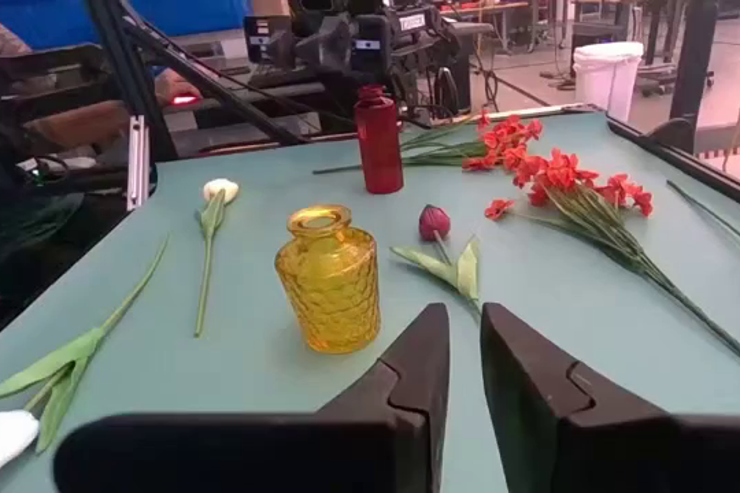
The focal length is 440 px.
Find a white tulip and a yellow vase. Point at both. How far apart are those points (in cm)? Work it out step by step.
White tulip: at (8, 429), depth ≈ 26.4 cm
Yellow vase: at (325, 262), depth ≈ 30.0 cm
Difference in the image plane ≈ 20.8 cm
Depth difference = 30.0 - 26.4 = 3.6 cm
Straight-line distance = √(difference in the image plane² + depth difference²) = √(20.8² + 3.6²) = 21.1 cm
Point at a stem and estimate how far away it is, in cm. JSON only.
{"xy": [208, 244], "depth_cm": 49.7}
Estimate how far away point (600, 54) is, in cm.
312.5
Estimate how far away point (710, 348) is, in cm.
31.1
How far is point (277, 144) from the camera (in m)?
0.763
